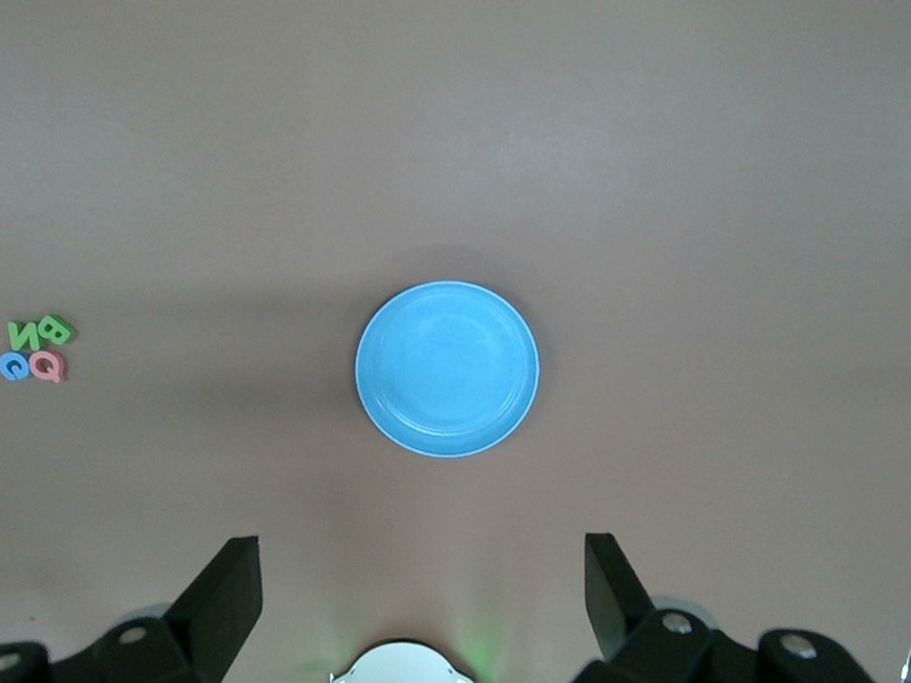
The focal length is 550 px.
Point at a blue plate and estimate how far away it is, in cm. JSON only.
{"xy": [447, 355], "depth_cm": 61.2}
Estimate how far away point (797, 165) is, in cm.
57.4
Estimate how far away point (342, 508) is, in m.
0.657
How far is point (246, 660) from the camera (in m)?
0.704
